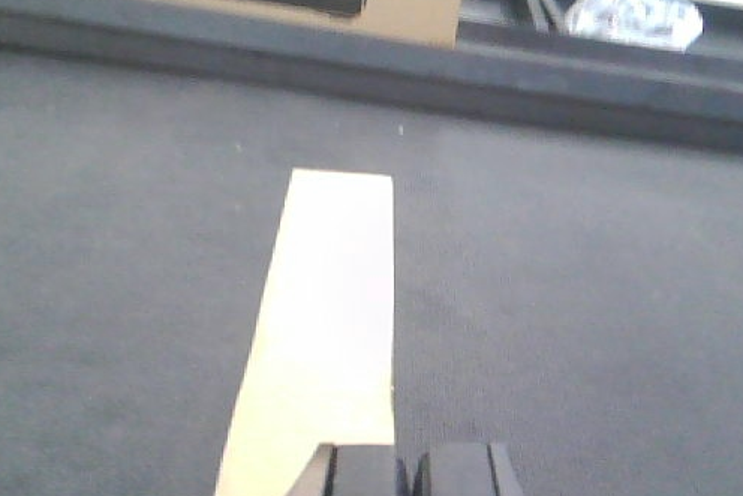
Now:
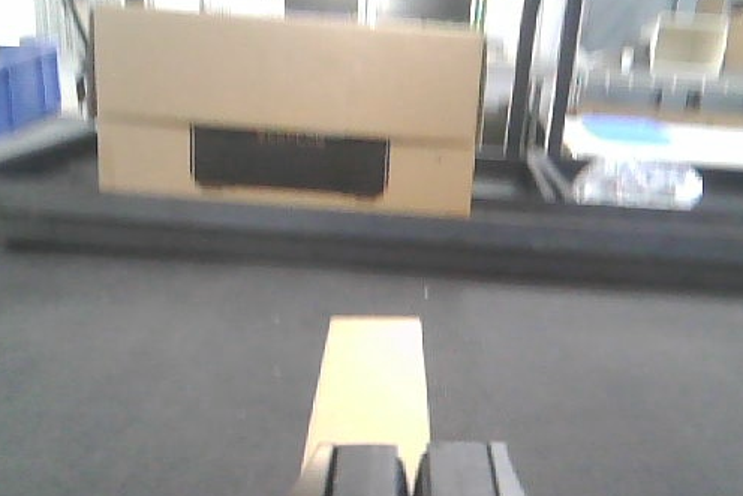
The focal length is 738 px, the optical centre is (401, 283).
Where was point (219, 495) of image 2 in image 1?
[172, 339]
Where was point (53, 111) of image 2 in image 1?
out of view
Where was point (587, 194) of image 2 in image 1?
[581, 24]
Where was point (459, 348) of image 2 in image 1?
[431, 194]
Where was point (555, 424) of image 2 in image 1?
[523, 283]
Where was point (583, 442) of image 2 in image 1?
[550, 303]
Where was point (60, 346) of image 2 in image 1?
[0, 164]
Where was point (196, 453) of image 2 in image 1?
[149, 293]
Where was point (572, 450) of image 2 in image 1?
[539, 310]
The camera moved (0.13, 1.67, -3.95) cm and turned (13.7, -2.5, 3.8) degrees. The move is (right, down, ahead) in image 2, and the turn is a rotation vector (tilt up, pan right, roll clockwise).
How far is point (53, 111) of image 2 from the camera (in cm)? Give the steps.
Match in image 1: out of view, so can't triangulate
Depth: about 182.3 cm
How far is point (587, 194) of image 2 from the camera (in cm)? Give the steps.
Match in image 1: (581, 24)
Lens distortion: small
Corrected for the turn = (581, 24) rotated by (-13.7, 2.5, -3.8) degrees = (594, 197)
Parallax in x = 594 - 587 = 7 px, too small to triangulate
Depth: about 169.4 cm
